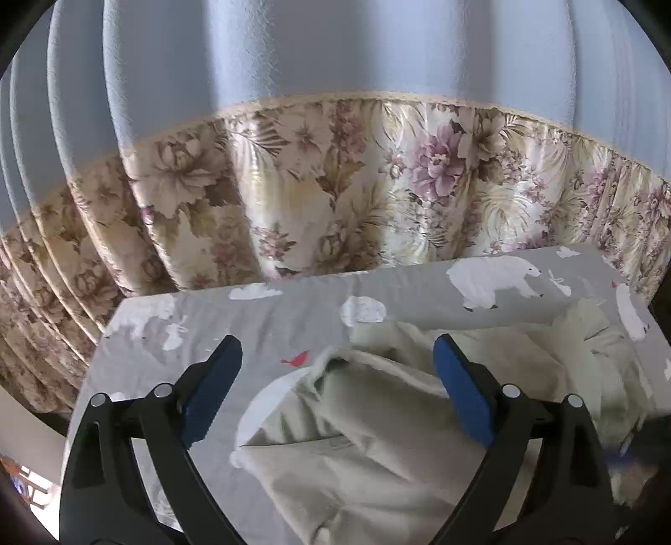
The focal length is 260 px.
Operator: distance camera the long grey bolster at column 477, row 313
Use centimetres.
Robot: Approximately 29.8 centimeters
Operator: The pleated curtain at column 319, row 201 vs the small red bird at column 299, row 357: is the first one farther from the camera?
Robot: Yes
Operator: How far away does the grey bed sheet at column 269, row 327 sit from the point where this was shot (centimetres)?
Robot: Approximately 31.5 centimeters
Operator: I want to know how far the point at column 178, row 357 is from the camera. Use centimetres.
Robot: Approximately 27.8 centimeters
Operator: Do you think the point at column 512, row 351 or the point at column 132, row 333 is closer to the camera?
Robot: The point at column 512, row 351
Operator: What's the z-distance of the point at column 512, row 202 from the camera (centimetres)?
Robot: Approximately 42.8 centimeters
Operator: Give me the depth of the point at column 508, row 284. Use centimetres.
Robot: Approximately 33.0 centimeters
